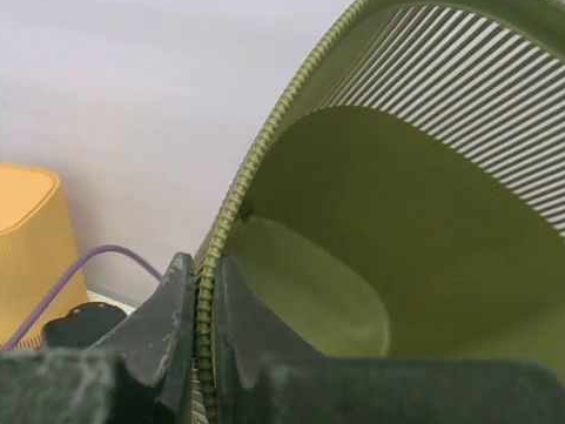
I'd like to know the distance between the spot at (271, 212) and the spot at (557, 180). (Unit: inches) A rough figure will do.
It's about 6 inches.

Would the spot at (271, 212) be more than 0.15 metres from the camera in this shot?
Yes

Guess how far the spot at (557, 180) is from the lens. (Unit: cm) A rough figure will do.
The depth is 27 centimetres.

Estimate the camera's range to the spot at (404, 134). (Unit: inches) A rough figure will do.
The spot at (404, 134) sits about 11 inches away.

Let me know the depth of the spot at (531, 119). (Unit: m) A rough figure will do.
I'd estimate 0.26 metres.

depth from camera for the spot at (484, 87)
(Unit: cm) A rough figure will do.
I'd estimate 25 centimetres.

